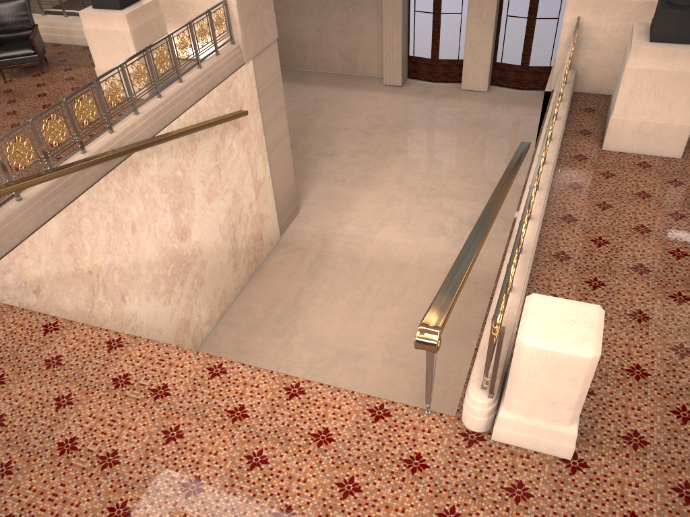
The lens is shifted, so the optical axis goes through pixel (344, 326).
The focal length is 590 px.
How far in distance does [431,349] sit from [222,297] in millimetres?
6125

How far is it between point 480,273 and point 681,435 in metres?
5.98

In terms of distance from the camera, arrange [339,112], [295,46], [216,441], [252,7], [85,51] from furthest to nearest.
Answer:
[295,46] → [339,112] → [85,51] → [252,7] → [216,441]

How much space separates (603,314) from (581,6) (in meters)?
4.72

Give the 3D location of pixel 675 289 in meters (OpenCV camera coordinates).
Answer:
(2.38, -0.27, 4.27)

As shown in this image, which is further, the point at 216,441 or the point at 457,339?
the point at 457,339

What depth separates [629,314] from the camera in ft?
13.5

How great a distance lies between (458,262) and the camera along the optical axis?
373 centimetres

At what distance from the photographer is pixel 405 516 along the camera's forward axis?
3.12m

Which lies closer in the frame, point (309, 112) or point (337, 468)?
point (337, 468)

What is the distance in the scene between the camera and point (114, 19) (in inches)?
265

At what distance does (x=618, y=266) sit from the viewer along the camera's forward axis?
14.7 feet

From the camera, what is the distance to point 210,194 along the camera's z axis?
7.83 metres

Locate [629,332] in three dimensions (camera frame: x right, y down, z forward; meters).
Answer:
(1.91, 0.04, 3.99)

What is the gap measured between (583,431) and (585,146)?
11.6ft

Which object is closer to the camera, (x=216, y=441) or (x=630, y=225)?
(x=216, y=441)

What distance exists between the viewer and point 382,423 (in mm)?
3557

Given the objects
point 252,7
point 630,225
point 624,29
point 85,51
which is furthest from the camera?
point 85,51

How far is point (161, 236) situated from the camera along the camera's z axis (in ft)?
23.0

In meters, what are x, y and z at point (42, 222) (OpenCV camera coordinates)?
(-2.74, -0.94, 5.36)

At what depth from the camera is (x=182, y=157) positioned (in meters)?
7.08

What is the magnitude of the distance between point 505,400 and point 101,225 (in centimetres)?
460

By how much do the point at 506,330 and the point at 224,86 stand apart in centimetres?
561
